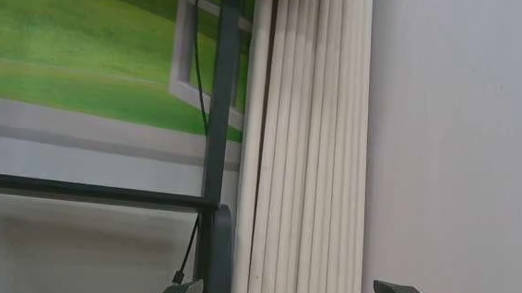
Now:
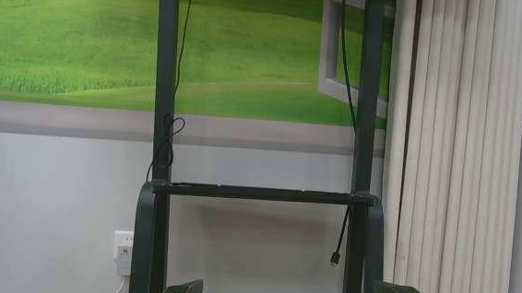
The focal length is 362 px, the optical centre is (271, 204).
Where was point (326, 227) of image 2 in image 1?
[172, 245]
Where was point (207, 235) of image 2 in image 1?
[12, 255]
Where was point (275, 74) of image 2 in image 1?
[118, 66]
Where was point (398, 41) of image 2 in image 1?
[253, 50]
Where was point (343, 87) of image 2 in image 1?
[195, 92]
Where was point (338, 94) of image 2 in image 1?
[190, 99]
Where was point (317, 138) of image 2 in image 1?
[166, 144]
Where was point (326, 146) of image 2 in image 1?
[175, 155]
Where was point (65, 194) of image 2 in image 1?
out of view
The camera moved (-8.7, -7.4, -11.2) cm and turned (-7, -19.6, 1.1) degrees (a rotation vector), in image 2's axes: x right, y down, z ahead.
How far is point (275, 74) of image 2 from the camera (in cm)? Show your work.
Match in image 1: (118, 66)
Lens distortion: small
With the camera's turn undone = (118, 66) rotated by (7, 19.6, -1.1) degrees = (243, 28)
Shift in y = 28 - 74 = -46 px
Pixels from centre = 28 - 204 = -176 px
Depth = (focal length * move down - pixels from centre * move ahead) / shift = (362 * (-7.4) - (-176) * (-11.2)) / (-46) = (-2678.8 - 1971.2) / (-46) = -4650 / (-46) = 101.1 cm
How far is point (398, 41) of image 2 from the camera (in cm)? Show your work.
Match in image 1: (253, 50)
Lens distortion: small
With the camera's turn undone = (253, 50) rotated by (7, 19.6, -1.1) degrees = (379, -15)
Shift in y = -15 - 41 = -56 px
Pixels from centre = -15 - 204 = -219 px
Depth = (focal length * move down - pixels from centre * move ahead) / shift = (362 * (-7.4) - (-219) * (-11.2)) / (-56) = (-2678.8 - 2452.8) / (-56) = -5131.6 / (-56) = 91.6 cm
